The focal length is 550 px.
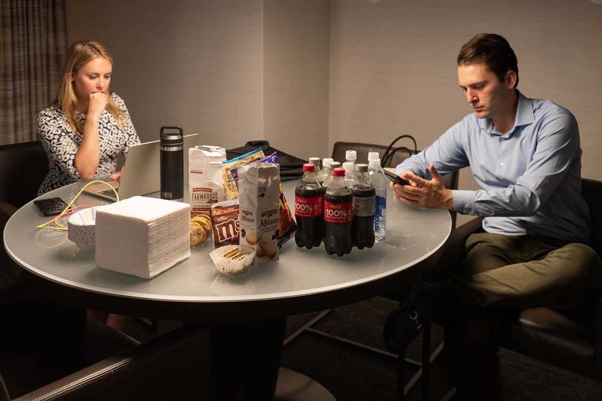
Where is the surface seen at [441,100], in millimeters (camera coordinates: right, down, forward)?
(869, -617, 3389)

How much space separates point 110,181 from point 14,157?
55cm

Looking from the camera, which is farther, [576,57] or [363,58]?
[363,58]

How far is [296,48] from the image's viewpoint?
11.5 feet

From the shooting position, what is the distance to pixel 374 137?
372 centimetres

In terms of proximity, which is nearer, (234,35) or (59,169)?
(59,169)

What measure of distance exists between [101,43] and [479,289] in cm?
341

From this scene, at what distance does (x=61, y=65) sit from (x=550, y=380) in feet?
12.3

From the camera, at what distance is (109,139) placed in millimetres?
2682

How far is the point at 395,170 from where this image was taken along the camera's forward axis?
2260 millimetres

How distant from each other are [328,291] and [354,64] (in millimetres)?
2732

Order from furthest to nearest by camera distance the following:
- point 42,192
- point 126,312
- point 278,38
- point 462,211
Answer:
point 278,38
point 42,192
point 462,211
point 126,312

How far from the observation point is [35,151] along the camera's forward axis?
99.2 inches

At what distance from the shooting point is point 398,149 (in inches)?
104

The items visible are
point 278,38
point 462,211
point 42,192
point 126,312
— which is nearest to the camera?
point 126,312

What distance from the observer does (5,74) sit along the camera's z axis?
12.2 ft

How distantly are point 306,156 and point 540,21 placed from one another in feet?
5.45

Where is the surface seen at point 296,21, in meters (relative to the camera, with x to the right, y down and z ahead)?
(-0.03, -1.14, 3.48)

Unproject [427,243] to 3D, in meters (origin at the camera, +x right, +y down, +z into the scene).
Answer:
(0.36, 0.12, 1.56)

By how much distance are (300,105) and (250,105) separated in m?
0.38

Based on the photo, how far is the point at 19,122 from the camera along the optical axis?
3.84 m

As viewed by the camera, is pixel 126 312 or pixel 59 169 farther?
pixel 59 169

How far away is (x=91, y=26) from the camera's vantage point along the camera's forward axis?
408 centimetres
